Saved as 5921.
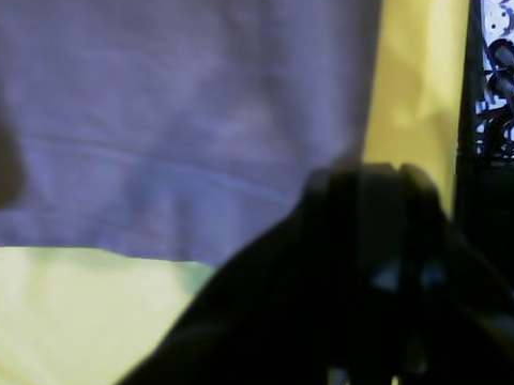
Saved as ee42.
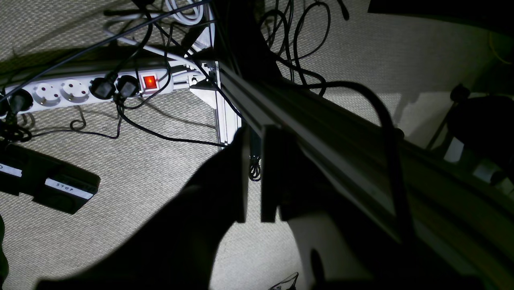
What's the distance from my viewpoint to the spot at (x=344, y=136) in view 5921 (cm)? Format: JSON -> {"result_cm": 16.7}
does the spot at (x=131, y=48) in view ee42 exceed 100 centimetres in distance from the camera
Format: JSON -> {"result": false}
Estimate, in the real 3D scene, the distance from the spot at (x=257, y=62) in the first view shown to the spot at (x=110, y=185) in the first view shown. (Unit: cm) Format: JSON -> {"result_cm": 5.9}
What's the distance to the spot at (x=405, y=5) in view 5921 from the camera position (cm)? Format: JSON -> {"result_cm": 15.2}
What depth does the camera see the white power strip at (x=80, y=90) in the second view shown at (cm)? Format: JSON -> {"result_cm": 45.9}
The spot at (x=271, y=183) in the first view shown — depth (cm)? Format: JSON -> {"result_cm": 17.7}
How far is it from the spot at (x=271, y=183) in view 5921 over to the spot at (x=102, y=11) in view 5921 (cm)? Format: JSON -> {"result_cm": 6.5}
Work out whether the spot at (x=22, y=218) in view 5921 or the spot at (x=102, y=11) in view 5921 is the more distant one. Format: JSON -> {"result": "spot at (x=22, y=218) in view 5921"}
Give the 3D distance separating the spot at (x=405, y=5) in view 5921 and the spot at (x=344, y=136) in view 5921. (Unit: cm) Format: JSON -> {"result_cm": 3.9}
